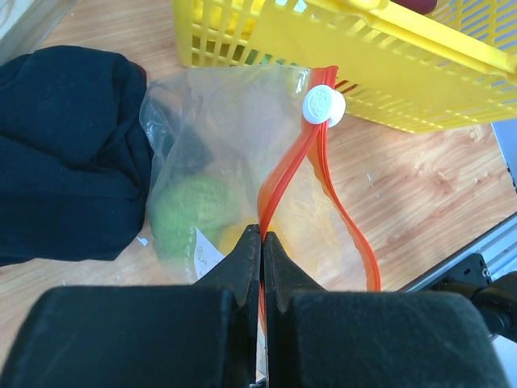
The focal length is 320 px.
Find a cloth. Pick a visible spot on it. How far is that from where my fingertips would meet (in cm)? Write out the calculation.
Where the fingertips would meet: pixel (261, 236), depth ≈ 14.9 cm
Cloth: pixel (76, 153), depth ≈ 27.3 cm
Forward = object depth - fingertip depth = 27.3 - 14.9 = 12.4 cm
Right of the fingertips ≈ -16.2 cm
Down from the fingertips ≈ -5.6 cm
Total distance = sqrt(forward^2 + right^2 + down^2) = sqrt(12.4^2 + (-16.2)^2 + (-5.6)^2) = 21.2 cm
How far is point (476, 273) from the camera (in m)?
0.528
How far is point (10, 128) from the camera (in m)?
0.241
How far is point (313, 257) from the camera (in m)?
0.439
